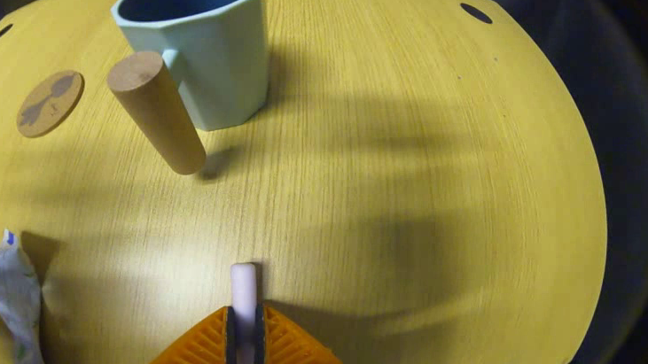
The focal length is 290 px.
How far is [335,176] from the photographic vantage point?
17.5 centimetres

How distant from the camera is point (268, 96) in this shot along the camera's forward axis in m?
0.189

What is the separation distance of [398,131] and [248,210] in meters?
0.119

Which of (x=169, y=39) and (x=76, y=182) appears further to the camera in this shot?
(x=76, y=182)

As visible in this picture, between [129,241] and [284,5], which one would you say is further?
[284,5]

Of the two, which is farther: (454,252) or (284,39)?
(284,39)

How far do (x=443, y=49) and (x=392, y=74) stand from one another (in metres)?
0.094

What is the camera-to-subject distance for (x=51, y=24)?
19.2cm

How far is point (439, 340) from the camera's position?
150mm

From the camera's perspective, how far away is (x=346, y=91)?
0.654 ft

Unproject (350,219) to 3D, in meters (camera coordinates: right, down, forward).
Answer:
(0.016, 0.025, 0.167)

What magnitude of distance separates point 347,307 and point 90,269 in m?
0.163

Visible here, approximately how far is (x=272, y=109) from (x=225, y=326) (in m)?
0.152

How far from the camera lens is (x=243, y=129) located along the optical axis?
17.7cm

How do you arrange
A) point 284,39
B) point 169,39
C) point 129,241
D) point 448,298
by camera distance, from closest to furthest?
point 169,39, point 129,241, point 448,298, point 284,39

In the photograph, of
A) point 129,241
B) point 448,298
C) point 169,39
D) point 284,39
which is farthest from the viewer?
point 284,39

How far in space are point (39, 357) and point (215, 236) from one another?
0.569 feet

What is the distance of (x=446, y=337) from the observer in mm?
151

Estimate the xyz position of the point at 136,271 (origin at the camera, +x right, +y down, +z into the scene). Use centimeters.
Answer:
(-10.9, 6.2, 13.4)

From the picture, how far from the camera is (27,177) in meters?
0.133

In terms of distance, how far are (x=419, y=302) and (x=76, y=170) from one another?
0.256 m

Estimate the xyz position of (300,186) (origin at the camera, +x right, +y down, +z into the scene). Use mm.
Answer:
(-14, 3, 169)

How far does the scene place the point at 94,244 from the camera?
0.132m
